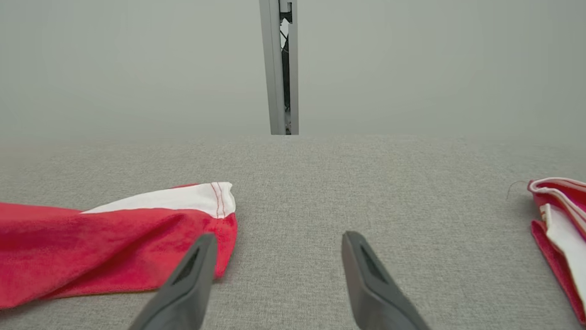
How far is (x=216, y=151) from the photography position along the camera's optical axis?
1.240ft

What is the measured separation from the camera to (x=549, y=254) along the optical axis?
0.716 ft

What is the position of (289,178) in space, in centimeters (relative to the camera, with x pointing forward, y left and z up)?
(31.4, 0.4, -1.3)

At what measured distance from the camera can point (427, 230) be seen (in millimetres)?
244

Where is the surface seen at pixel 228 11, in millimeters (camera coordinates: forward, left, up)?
(643, 125, 292)

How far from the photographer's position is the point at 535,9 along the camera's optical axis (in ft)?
1.998

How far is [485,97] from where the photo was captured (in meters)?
0.679

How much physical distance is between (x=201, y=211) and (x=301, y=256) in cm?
7.9

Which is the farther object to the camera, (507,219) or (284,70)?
(284,70)

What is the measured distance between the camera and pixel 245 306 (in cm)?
18.1

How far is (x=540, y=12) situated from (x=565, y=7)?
0.136 feet

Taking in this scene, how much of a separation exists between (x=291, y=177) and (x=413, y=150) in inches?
6.13

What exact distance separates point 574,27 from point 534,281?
2.082 ft

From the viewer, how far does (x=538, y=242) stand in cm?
23.1

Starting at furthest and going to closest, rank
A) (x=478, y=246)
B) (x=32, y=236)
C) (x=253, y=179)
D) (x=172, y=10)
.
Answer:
1. (x=172, y=10)
2. (x=253, y=179)
3. (x=478, y=246)
4. (x=32, y=236)

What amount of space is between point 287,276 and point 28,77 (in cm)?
82.8

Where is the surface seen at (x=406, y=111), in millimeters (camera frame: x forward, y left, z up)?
(705, -242, 113)

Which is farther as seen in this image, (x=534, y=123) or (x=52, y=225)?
(x=534, y=123)

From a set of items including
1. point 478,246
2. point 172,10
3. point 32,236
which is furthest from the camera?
point 172,10

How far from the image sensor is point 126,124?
74.3 cm

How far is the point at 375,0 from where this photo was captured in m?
0.626

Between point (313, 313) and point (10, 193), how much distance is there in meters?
0.353

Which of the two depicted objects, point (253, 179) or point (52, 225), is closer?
point (52, 225)
